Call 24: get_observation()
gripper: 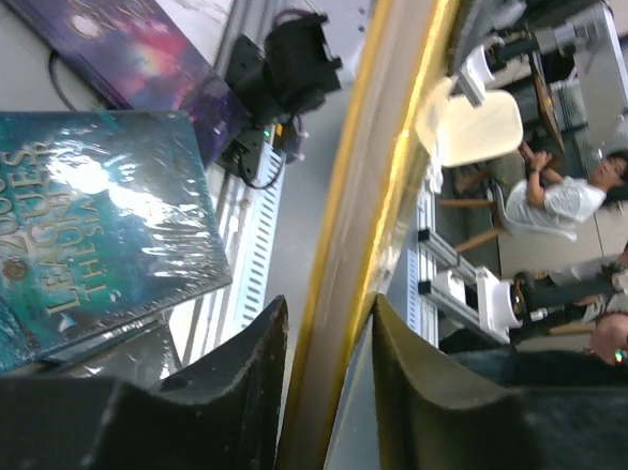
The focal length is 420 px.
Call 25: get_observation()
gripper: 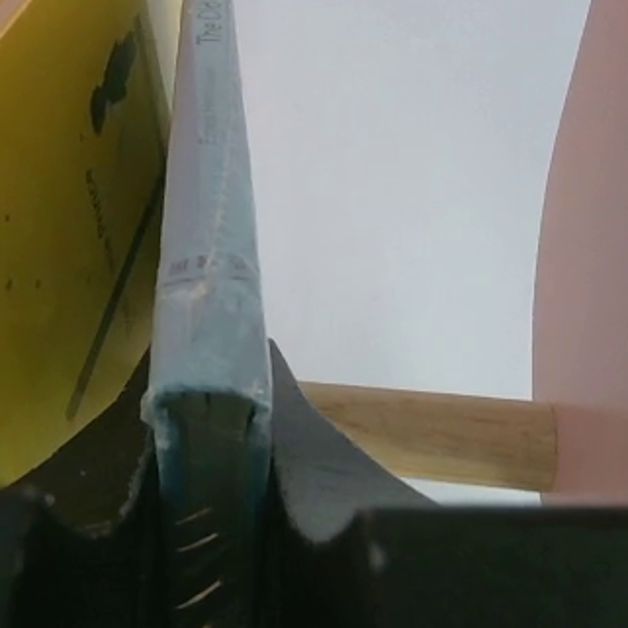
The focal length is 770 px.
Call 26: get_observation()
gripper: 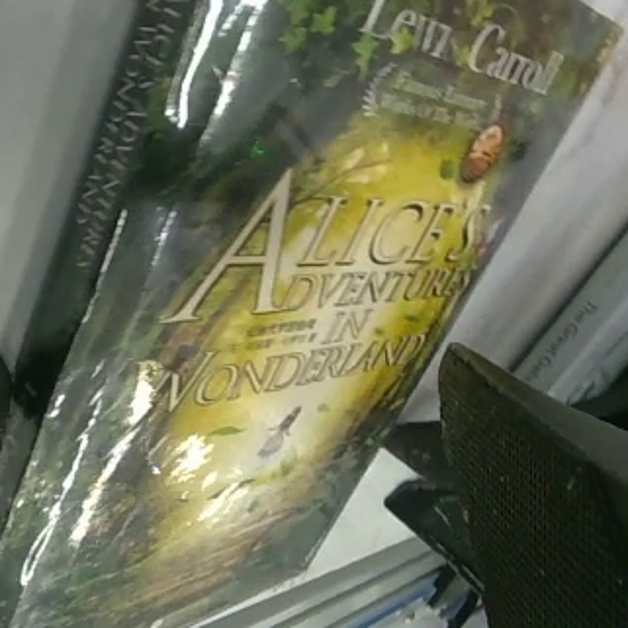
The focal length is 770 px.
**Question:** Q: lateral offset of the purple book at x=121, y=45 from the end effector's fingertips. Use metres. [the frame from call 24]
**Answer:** Left by 0.180 meters.

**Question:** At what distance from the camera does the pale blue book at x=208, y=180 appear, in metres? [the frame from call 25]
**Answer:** 0.107 meters.

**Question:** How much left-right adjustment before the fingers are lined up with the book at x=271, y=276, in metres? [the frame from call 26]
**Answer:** Right by 0.012 meters.

